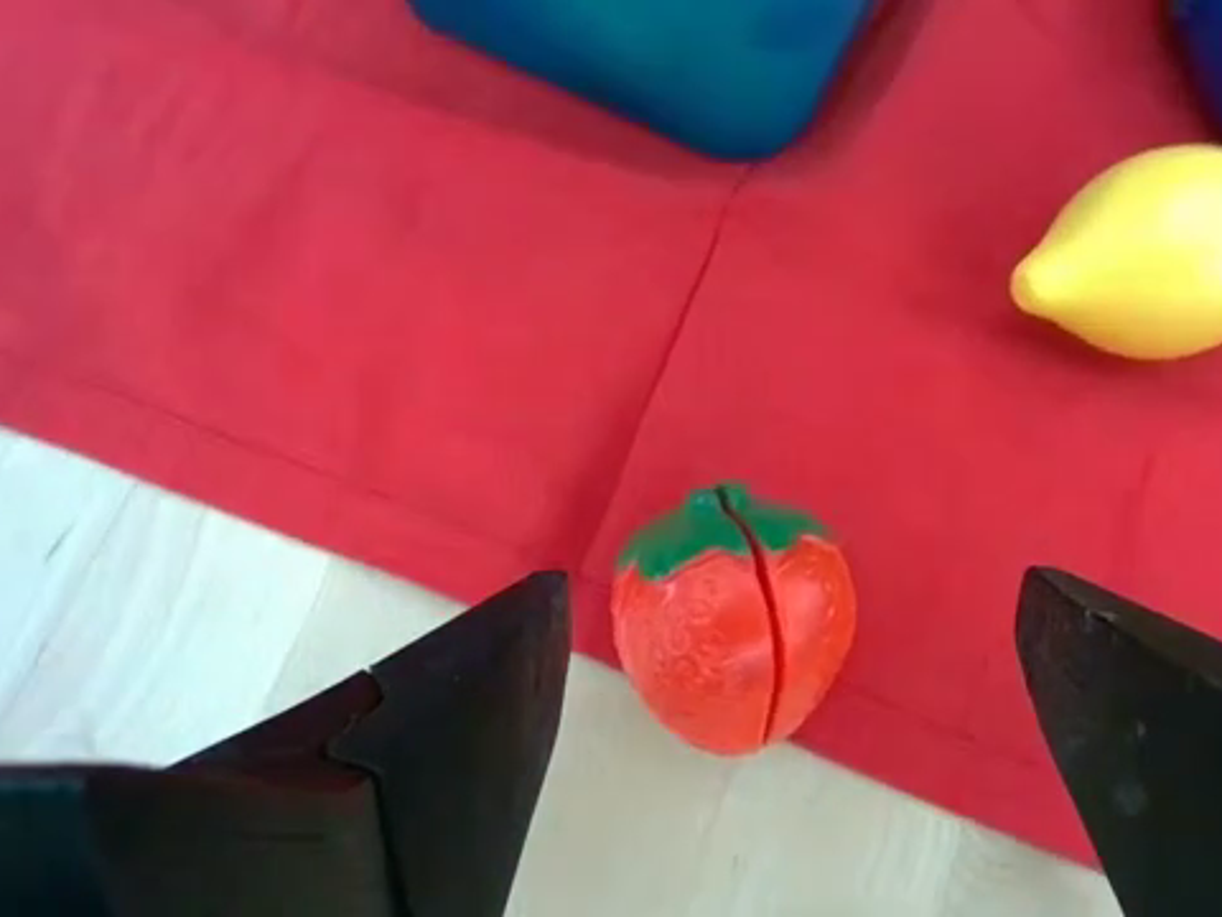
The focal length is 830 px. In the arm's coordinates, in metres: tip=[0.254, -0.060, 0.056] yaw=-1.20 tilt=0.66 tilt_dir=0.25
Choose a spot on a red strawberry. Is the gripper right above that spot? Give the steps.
Red strawberry: pixel (731, 615)
Where the gripper would land: (753, 627)
Error right in the picture ≈ -0.003 m
Error up in the picture ≈ 0.002 m
Picture right, in the arm's axes = (cos(yaw), sin(yaw)) = (cos(-1.20), sin(-1.20)) = (0.362, -0.932)
Picture up, in the arm's axes = (-sin(yaw), cos(yaw)) = (0.932, 0.362)
Move = error right × picture right + error up × picture up = -0.003 × (0.362, -0.932) + 0.002 × (0.932, 0.362) = (0.001, 0.004) m
New position = tip + move = (0.254, -0.060) + (0.001, 0.004) = (0.255, -0.056) m
Length of the move = √(0.001² + 0.004²) = 0.004 m
Lined up (within 0.02 m)? 0.004 < 0.02, so yes
